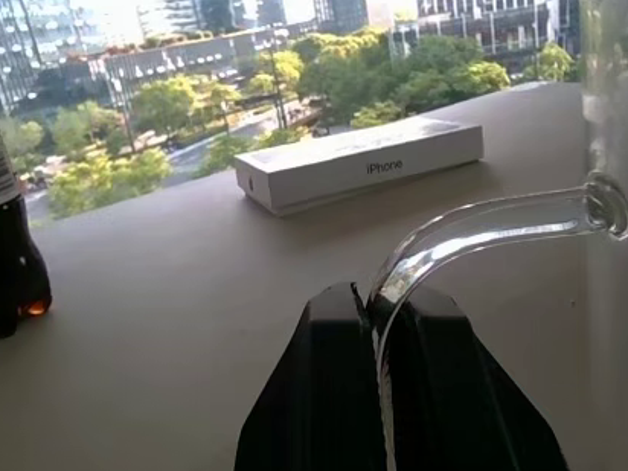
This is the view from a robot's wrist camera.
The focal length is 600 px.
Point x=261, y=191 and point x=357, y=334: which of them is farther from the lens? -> Point x=261, y=191
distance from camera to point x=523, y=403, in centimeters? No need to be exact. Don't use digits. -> Seven centimetres
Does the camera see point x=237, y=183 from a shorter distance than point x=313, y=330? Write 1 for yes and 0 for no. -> 0
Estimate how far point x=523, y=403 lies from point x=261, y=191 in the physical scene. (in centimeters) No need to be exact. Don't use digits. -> Thirty-seven centimetres
